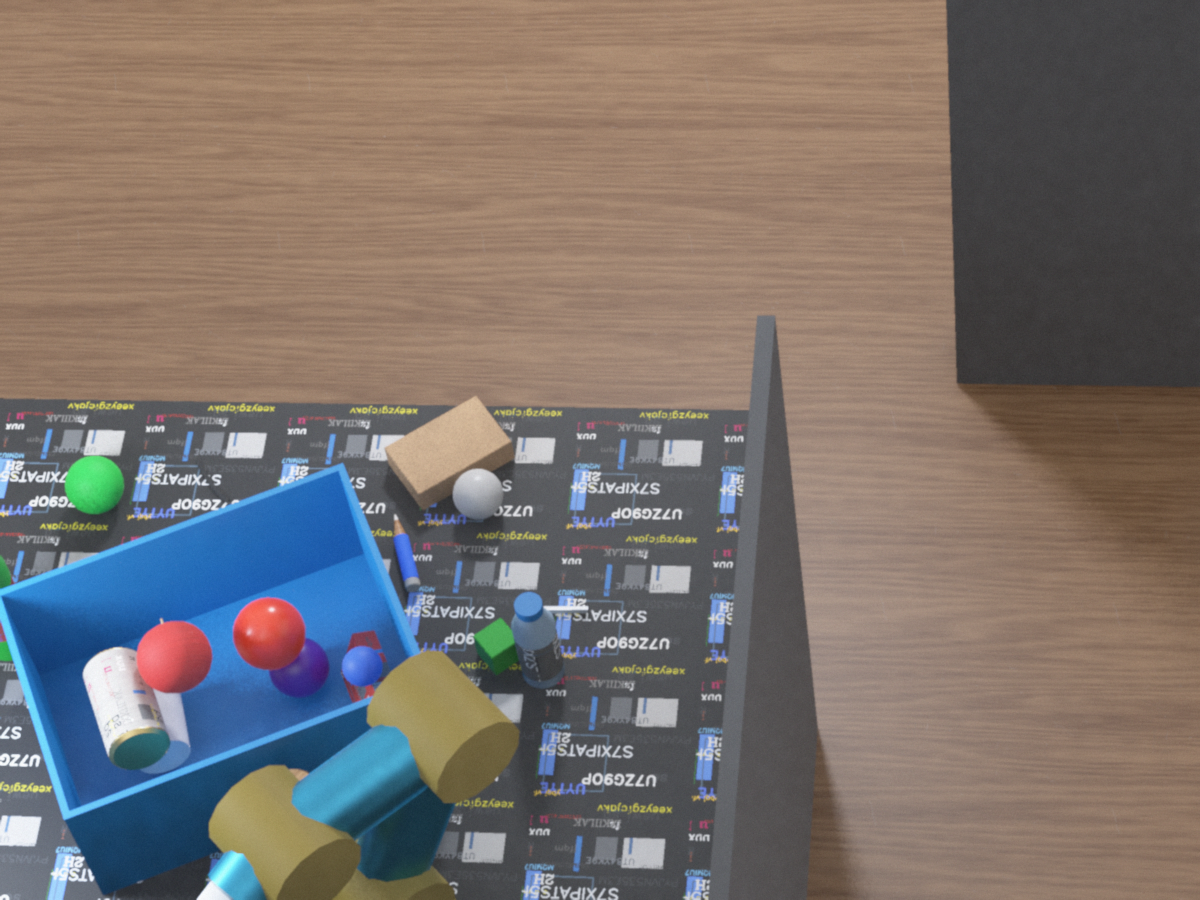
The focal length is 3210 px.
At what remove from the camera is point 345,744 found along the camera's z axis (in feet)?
10.999

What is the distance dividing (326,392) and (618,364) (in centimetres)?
43.0

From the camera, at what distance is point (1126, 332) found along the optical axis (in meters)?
4.442

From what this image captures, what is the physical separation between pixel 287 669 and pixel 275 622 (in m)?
0.079

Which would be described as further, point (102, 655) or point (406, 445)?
point (406, 445)

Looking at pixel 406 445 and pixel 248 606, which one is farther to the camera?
pixel 406 445

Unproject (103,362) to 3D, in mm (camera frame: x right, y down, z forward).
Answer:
(-738, -130, 4772)

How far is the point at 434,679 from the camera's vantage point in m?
3.099

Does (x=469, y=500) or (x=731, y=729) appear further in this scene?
(x=469, y=500)

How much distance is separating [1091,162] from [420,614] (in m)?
1.159

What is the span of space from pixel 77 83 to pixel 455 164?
2.136 feet

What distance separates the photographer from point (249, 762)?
3.313m

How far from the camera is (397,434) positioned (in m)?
3.712

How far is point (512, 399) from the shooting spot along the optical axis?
4652 mm

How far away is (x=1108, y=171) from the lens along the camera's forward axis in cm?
416.2

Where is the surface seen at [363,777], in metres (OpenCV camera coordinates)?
(-0.227, 0.315, 3.086)

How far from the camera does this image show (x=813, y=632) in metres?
4.373
